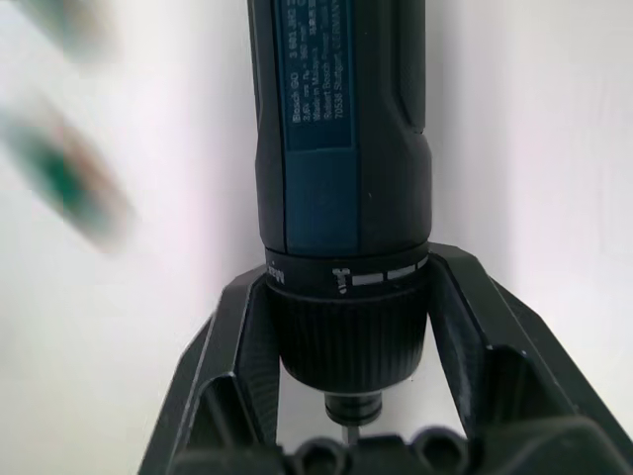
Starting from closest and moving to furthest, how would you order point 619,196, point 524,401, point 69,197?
point 524,401 → point 619,196 → point 69,197

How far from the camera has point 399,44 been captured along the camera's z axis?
0.068 metres

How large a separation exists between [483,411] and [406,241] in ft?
0.106

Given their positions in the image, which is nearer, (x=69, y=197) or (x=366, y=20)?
(x=366, y=20)

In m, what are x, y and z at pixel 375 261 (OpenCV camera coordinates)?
(0.011, 0.005, 0.073)

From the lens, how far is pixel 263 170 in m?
0.078

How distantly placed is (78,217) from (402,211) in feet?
0.528

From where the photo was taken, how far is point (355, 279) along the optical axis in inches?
2.89

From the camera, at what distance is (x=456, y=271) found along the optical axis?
7.4 centimetres

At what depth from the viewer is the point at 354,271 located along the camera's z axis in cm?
7.3

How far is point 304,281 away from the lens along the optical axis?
0.076 meters

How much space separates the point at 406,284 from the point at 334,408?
0.121ft

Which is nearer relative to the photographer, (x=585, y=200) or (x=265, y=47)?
(x=265, y=47)

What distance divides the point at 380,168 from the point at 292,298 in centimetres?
3.1

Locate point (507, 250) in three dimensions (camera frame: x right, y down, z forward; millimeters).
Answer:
(66, 6, 132)

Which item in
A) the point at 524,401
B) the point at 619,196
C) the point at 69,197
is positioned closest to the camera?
the point at 524,401

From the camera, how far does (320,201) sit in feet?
0.235

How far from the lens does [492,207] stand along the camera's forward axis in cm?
13.4

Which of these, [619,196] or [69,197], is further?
[69,197]

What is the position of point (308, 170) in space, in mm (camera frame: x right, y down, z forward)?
(-1, -12, 72)

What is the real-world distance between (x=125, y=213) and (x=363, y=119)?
13.9 cm

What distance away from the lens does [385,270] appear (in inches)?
2.90
